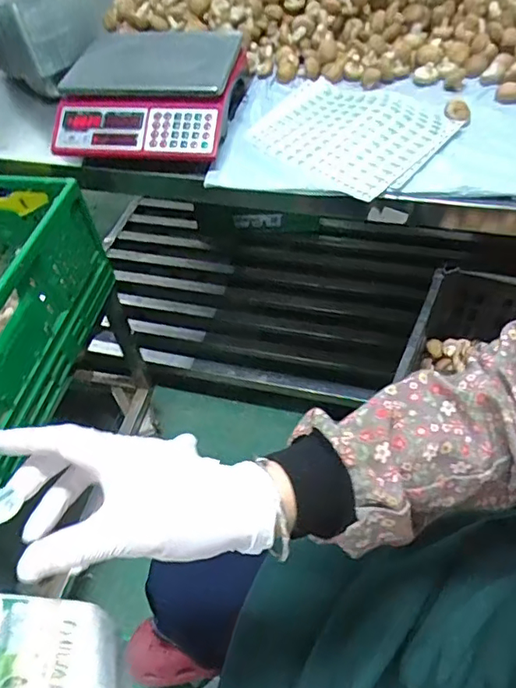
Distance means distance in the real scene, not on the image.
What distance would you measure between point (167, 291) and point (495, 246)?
1013 millimetres

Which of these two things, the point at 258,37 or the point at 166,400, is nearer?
the point at 258,37

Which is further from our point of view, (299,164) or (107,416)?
(107,416)

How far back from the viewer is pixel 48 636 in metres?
0.294

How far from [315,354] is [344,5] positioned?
804mm

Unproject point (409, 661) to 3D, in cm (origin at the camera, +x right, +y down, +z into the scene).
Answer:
(11.8, 24.7, 41.8)

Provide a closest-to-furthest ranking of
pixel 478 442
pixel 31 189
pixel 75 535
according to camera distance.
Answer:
pixel 75 535 → pixel 478 442 → pixel 31 189

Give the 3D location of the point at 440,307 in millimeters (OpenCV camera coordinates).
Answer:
(336, -67, 986)

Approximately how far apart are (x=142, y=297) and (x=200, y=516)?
1.366 metres

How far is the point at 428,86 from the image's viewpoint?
0.970 m

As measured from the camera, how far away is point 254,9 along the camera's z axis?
3.522 feet

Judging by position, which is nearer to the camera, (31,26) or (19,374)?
(19,374)

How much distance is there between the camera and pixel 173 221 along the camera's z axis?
5.980 ft

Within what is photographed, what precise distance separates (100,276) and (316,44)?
617 mm

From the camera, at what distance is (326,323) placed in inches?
59.43

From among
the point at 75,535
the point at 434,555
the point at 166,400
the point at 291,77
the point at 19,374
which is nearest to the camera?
the point at 75,535

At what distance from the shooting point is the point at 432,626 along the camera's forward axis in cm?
42.5

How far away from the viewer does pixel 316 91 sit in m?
1.002

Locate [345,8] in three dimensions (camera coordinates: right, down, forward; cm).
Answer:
(16.9, -64.4, 103.3)

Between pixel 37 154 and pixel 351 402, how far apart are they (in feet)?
3.047

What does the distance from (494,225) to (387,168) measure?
0.625 ft

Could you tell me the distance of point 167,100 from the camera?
3.002ft

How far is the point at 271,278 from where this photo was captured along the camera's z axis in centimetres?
164.0
